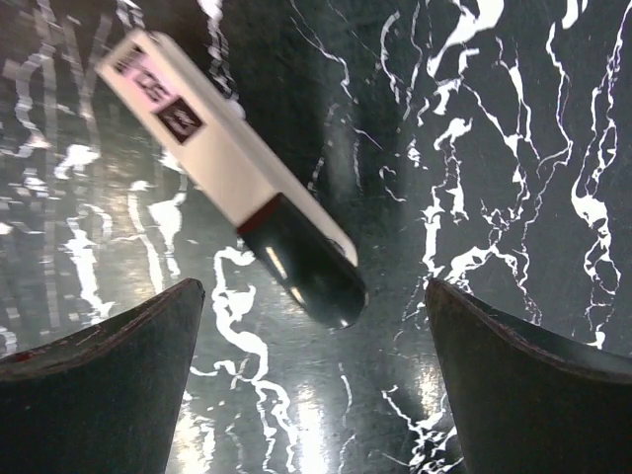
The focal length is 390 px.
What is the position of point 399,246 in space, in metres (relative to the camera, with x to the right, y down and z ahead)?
(0.046, 0.003, 0.223)

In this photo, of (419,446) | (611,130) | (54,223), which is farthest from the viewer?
(419,446)

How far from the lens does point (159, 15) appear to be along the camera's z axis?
0.171m

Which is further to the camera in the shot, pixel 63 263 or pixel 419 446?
pixel 419 446

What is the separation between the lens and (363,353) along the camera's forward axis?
0.244m

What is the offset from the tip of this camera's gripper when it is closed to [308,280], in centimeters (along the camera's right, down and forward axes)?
(-0.3, -0.3, 0.6)

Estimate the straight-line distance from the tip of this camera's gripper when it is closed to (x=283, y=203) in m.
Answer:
0.037

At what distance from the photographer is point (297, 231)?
0.153 m

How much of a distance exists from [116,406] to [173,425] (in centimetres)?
3.9

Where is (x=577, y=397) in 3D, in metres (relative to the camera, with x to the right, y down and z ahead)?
(0.043, 0.026, 0.063)

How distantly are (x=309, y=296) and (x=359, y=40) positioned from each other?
0.124 meters

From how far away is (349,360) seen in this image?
244 mm

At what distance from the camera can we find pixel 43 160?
0.600ft

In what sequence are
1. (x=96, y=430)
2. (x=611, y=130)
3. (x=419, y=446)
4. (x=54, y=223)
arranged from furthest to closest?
(x=419, y=446), (x=611, y=130), (x=54, y=223), (x=96, y=430)

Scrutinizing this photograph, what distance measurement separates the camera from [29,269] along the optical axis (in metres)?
0.199

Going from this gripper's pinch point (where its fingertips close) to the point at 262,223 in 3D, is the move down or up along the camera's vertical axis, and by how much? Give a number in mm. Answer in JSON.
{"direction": "up", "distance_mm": 26}

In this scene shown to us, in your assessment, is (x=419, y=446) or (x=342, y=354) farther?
(x=419, y=446)

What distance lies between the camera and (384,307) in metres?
0.235

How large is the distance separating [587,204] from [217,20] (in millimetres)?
230

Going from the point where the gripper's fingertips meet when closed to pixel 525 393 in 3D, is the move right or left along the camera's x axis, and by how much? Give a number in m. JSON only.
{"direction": "right", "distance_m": 0.044}

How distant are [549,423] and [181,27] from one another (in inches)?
7.73

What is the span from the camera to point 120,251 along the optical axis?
20.2 cm

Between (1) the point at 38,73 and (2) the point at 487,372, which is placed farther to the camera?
(1) the point at 38,73

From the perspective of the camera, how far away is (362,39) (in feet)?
0.607

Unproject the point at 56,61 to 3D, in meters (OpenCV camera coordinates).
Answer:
(-0.118, -0.080, 0.171)

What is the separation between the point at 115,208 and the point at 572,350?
0.198 m

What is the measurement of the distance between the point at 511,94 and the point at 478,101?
18 mm
